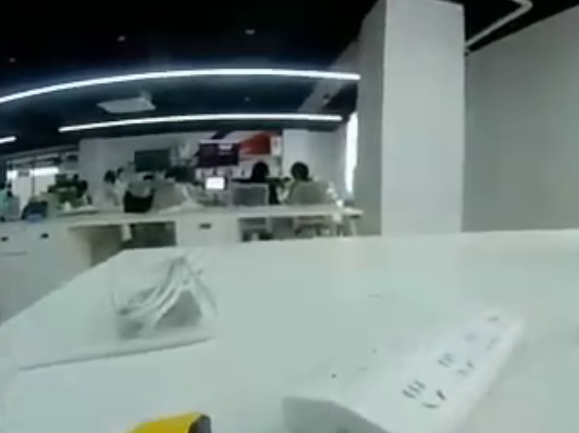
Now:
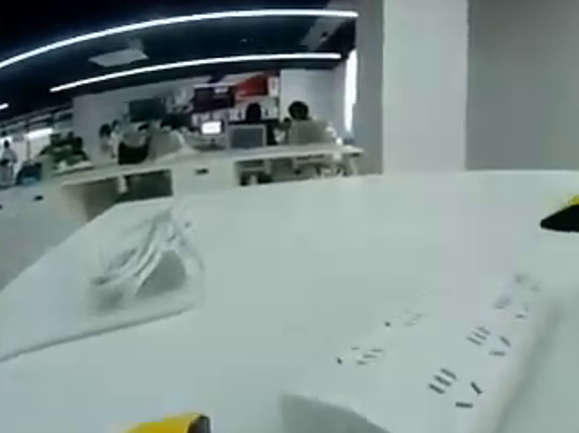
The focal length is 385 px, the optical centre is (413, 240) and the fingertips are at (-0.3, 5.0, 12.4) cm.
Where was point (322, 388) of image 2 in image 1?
[317, 393]
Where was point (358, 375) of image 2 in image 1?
[348, 385]
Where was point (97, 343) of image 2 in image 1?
[121, 362]
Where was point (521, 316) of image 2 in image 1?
[489, 346]
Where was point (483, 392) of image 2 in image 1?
[448, 398]
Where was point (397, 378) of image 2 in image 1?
[379, 387]
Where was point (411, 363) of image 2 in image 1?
[390, 375]
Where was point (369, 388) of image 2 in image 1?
[356, 394]
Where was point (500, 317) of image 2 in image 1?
[468, 347]
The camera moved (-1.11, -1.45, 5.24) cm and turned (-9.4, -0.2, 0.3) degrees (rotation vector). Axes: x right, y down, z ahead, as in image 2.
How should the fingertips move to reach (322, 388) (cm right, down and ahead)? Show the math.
In image 1: (317, 393)
Lens distortion: large, but it has little effect on this depth
Corrected for the turn = (317, 393) rotated by (9.4, 0.2, -0.3) degrees = (324, 324)
Shift in y = 324 - 388 = -64 px
Pixels from centre = 324 - 240 = 84 px
Depth = (focal length * move down - pixels from centre * move ahead) / shift = (385 * (-1.45) - 84 * 5.24) / (-64) = (-558.25 - 440.16) / (-64) = -998.41 / (-64) = 15.6 cm
Right of the camera ≈ -4.0 cm
Down from the camera ≈ 6.5 cm
From the fingertips = (right, down, depth) - fingertips = (-4.0, 6.5, 15.6) - (-0.3, 5.0, 12.4) = (-3.7, 1.5, 3.2) cm
Would the fingertips close on that exact spot? no
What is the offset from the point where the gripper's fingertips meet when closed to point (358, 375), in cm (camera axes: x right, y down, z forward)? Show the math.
In image 1: (348, 385)
Lens distortion: small
Corrected for the turn = (348, 385) rotated by (9.4, 0.2, -0.3) degrees = (353, 317)
Shift in y = 317 - 375 = -58 px
Pixels from centre = 317 - 240 = 77 px
Depth = (focal length * move down - pixels from centre * move ahead) / shift = (385 * (-1.45) - 77 * 5.24) / (-58) = (-558.25 - 403.48) / (-58) = -961.73 / (-58) = 16.6 cm
Right of the camera ≈ -2.5 cm
Down from the camera ≈ 6.1 cm
From the fingertips = (right, down, depth) - fingertips = (-2.5, 6.1, 16.6) - (-0.3, 5.0, 12.4) = (-2.2, 1.1, 4.2) cm
Would the fingertips close on that exact spot? no
